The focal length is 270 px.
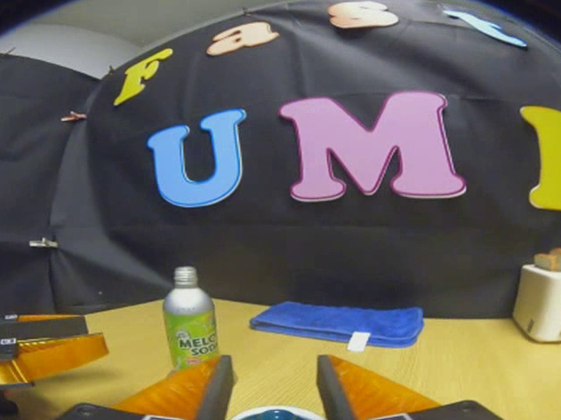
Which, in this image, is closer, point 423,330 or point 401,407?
point 401,407

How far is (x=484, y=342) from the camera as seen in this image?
0.999 ft

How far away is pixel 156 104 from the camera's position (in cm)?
71.8

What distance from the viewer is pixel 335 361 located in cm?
11.7

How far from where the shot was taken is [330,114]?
51.7 cm

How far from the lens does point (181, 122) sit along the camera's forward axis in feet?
2.229

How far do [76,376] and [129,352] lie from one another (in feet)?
0.417

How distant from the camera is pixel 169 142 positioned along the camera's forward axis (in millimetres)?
701

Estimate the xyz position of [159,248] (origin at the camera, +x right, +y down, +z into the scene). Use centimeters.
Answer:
(-38.6, 12.3, 79.3)

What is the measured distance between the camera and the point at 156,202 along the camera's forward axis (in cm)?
76.4

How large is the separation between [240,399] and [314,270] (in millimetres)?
385

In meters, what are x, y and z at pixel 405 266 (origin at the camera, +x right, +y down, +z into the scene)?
(0.259, 0.119, 0.498)

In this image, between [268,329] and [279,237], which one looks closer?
[268,329]

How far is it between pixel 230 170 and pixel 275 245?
23.2 cm

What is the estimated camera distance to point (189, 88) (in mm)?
658

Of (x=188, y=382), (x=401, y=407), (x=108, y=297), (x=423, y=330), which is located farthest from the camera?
(x=108, y=297)

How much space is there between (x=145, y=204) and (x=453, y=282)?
2.894 ft
